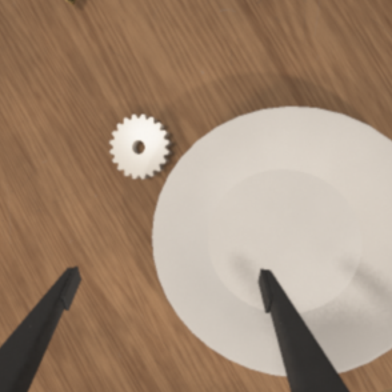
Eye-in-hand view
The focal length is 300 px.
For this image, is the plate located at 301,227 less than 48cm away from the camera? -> yes
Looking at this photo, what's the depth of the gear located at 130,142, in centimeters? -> The gear located at 130,142 sits about 26.5cm away.
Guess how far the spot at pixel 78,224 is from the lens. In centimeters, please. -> I'd say 29.6cm.
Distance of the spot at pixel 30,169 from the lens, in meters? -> I'd estimate 0.304m.
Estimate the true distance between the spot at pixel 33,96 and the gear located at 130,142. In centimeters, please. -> They're about 11.8cm apart.
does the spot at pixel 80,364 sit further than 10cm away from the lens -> yes
